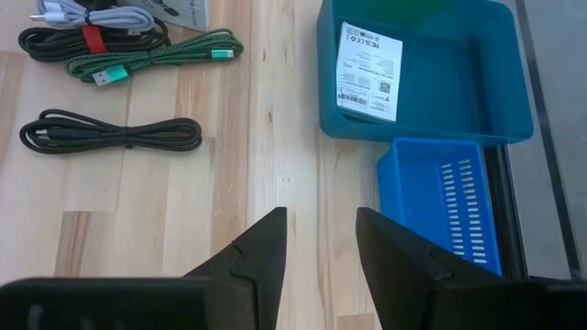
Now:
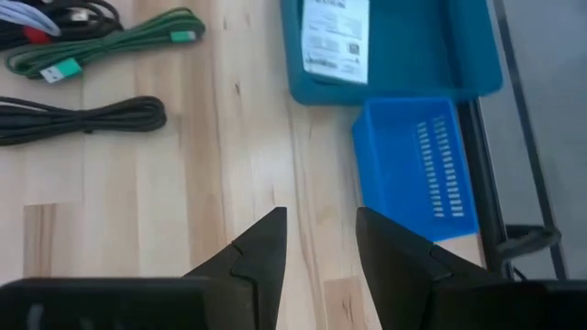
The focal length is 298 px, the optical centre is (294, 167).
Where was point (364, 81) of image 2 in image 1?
[393, 119]
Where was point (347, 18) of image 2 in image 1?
[380, 58]
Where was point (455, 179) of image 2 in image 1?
[478, 222]
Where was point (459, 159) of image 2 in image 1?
[483, 201]
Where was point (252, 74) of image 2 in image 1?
[285, 104]
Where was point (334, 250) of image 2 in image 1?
[350, 285]
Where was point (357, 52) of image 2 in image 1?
[387, 91]
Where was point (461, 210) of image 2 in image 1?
[484, 257]
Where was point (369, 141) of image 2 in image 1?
[394, 179]
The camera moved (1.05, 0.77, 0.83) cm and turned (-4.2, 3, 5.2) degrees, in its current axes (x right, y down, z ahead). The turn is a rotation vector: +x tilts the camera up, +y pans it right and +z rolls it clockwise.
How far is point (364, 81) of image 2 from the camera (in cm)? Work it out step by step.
Same point in image 1: (393, 119)
Lens distortion: small
Without the rotation = (393, 119) rotated by (4.2, -3, -5.2) degrees = (372, 89)
Parallax in x = 372 - 364 = 8 px, too small to triangulate
Depth by eye: about 35.1 cm
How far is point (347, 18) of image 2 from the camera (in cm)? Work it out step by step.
Same point in image 1: (380, 58)
Lens distortion: small
Without the rotation = (380, 58) rotated by (4.2, -3, -5.2) degrees = (354, 27)
Parallax in y = 27 - 18 = 9 px, too small to triangulate
Depth by eye: about 35.8 cm
